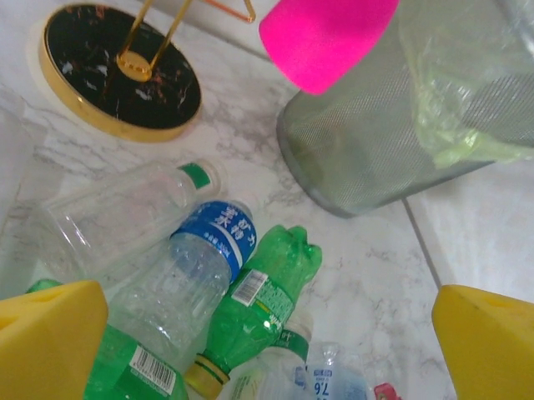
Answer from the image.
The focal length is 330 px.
To pass between the white bottle at (x=93, y=229) and the green bottle at (x=251, y=316) without going around either, which side of the white bottle at (x=93, y=229) should the fingers skim past, right or left?
Answer:
right
From the camera's angle, does the green bottle at (x=251, y=316) head right if it's pushed away from the white bottle at (x=93, y=229)?
Answer:
yes
